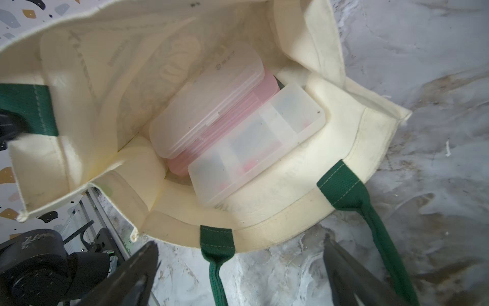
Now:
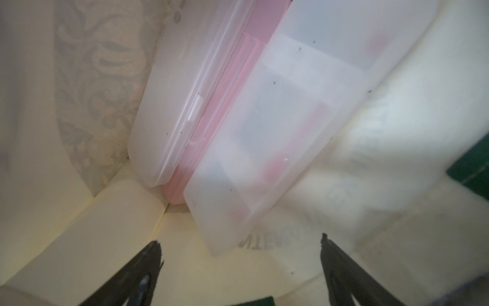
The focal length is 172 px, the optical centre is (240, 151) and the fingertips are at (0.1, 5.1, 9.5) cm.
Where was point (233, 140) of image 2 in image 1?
[231, 145]
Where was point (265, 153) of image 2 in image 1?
[247, 156]
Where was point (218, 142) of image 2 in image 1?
[222, 143]
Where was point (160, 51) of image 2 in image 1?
[199, 77]
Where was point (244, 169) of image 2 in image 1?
[233, 161]
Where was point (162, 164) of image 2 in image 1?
[178, 144]
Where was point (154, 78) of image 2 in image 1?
[190, 91]
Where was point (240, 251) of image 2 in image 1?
[215, 210]
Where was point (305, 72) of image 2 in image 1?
[275, 124]
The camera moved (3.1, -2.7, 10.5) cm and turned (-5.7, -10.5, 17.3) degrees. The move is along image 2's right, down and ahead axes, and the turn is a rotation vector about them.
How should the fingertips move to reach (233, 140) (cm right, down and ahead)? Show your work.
In image 1: (231, 145)
Lens distortion: small
With the camera's turn undone = (231, 145) rotated by (5.7, 10.5, -17.3) degrees = (258, 126)
Disparity in x = 258 - 233 = 25 px
Pixels from centre = 258 - 240 = 18 px
Depth = (focal length · move right - pixels from centre · move ahead) / disparity = (172 · 3.1 - 18 · 10.5) / 25 = (533.2 - 189) / 25 = 344.2 / 25 = 13.8 cm
Right of the camera = (x - centre x) · depth / focal length = (233 - 240) · 13.8 / 172 = -0.6 cm
Down from the camera = (y - centre y) · depth / focal length = (140 - 151) · 13.8 / 172 = -0.9 cm
From the fingertips = (right, down, depth) - fingertips = (-0.6, -0.9, 13.8) - (0.1, 5.1, 9.5) = (-0.7, -6.0, 4.3) cm
Would the fingertips close on that exact spot? no
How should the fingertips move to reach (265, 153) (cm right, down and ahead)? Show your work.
In image 1: (247, 156)
Lens distortion: small
With the camera's turn undone = (247, 156) rotated by (5.7, 10.5, -17.3) degrees = (277, 132)
Disparity in y = 132 - 153 = -21 px
Pixels from centre = 132 - 151 = -19 px
Depth = (focal length · move down - pixels from centre · move ahead) / disparity = (172 · (-2.7) - (-19) · 10.5) / (-21) = (-464.4 - (-199.5)) / (-21) = -264.9 / (-21) = 12.6 cm
Right of the camera = (x - centre x) · depth / focal length = (265 - 240) · 12.6 / 172 = 1.8 cm
Down from the camera = (y - centre y) · depth / focal length = (153 - 151) · 12.6 / 172 = 0.1 cm
From the fingertips = (right, down, depth) - fingertips = (1.8, 0.1, 12.6) - (0.1, 5.1, 9.5) = (1.7, -5.0, 3.1) cm
Would the fingertips close on that exact spot? no
